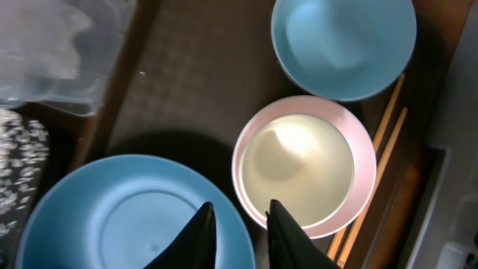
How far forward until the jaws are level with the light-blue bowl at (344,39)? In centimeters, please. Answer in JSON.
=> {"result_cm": 18.9}
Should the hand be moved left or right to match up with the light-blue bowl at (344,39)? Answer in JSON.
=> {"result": "right"}
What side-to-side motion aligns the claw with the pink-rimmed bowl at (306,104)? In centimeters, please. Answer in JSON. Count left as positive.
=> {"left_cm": -5.8}
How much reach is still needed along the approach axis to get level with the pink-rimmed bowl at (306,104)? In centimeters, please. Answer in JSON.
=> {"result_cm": 12.4}
